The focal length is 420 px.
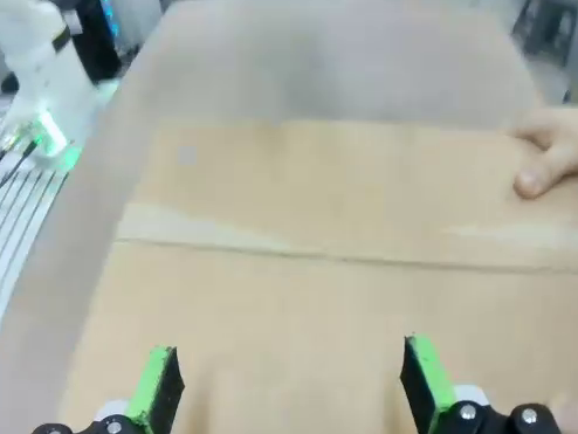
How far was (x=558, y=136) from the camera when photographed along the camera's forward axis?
0.275 meters

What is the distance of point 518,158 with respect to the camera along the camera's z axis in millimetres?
288

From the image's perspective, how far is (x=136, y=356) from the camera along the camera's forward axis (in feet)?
0.677

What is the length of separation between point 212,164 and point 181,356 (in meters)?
0.138

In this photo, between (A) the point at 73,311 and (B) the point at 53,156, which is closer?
(A) the point at 73,311

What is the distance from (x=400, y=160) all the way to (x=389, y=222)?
0.183 ft

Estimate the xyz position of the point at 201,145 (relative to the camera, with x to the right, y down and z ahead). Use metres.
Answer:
(-0.063, -0.052, 0.302)

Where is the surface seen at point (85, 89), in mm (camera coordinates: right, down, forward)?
(-340, -218, 638)

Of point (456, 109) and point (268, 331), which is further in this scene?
point (456, 109)

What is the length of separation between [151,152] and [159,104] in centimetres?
24.2

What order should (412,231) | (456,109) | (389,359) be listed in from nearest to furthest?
(389,359) → (412,231) → (456,109)

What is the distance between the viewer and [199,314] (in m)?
0.224

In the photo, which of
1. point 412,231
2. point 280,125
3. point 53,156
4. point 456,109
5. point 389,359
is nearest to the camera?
point 389,359

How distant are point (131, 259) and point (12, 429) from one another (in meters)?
0.206

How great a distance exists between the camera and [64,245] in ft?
1.258

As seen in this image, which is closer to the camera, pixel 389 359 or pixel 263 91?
pixel 389 359

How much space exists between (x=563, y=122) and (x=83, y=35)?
1973 millimetres

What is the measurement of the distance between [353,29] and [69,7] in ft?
5.475

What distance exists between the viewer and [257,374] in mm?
204

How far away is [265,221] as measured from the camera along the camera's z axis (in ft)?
0.868

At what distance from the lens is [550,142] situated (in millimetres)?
282

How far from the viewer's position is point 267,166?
29.3 cm

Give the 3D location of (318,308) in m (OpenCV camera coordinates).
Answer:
(0.016, 0.050, 0.227)
